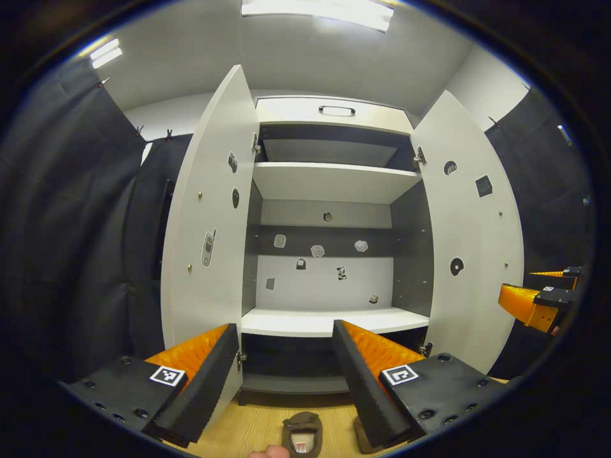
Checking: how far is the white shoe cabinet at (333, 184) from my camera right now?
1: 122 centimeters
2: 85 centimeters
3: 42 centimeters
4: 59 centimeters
4
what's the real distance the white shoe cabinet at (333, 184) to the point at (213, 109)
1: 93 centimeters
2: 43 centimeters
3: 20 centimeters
2
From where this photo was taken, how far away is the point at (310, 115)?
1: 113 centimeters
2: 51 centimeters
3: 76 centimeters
2
